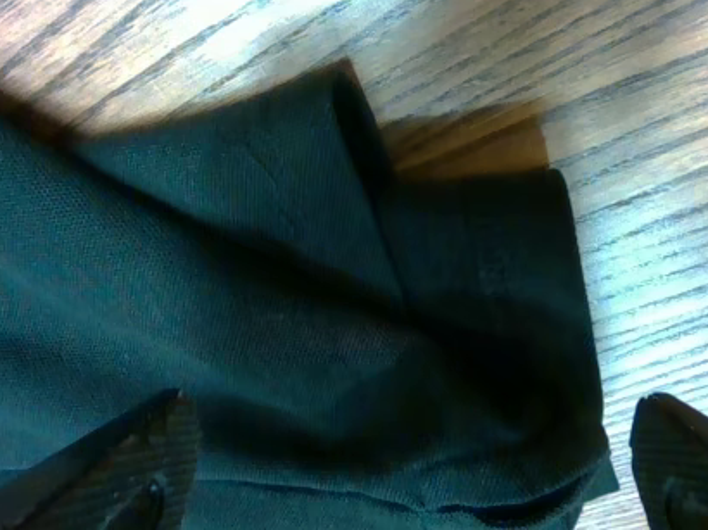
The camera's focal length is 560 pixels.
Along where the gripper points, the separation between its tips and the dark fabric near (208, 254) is 4.9cm.
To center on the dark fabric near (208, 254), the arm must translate left.
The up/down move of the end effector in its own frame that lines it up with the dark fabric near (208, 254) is 0.6cm up.
